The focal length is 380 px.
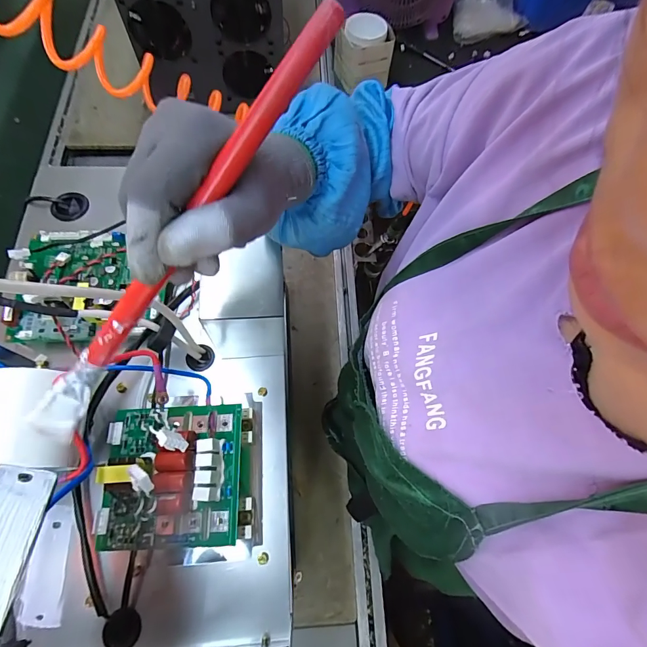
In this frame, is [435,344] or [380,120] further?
[380,120]

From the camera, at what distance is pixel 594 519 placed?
0.553 ft

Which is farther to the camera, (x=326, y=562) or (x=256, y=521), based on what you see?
(x=326, y=562)

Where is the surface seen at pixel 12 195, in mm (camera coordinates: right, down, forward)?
(-663, -272, 811)

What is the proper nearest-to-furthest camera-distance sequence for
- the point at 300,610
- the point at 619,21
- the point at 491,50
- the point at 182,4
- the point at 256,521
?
the point at 619,21 < the point at 256,521 < the point at 300,610 < the point at 182,4 < the point at 491,50

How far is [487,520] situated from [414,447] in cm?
5.6

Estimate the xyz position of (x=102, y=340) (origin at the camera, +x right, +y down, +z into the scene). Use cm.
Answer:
(-12.1, 0.9, 20.9)

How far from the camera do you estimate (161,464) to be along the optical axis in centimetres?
31.9

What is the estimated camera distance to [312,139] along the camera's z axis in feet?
0.863

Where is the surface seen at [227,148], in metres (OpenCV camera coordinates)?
(-0.045, -0.082, 0.178)

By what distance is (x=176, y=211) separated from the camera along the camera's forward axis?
17.8 cm

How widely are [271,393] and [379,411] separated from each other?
152 millimetres

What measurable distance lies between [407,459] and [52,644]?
1.185ft

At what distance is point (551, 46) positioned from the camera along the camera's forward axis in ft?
0.679

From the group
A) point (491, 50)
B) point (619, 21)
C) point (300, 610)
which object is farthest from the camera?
point (491, 50)

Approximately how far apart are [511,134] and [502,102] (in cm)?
2.4

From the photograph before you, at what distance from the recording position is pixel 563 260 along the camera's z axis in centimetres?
18.9

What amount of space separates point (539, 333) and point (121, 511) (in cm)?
34.7

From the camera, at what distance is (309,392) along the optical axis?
68.0 cm

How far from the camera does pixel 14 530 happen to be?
18.3cm

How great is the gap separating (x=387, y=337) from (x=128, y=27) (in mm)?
815

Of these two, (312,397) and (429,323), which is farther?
(312,397)

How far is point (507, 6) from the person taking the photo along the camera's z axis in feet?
3.325
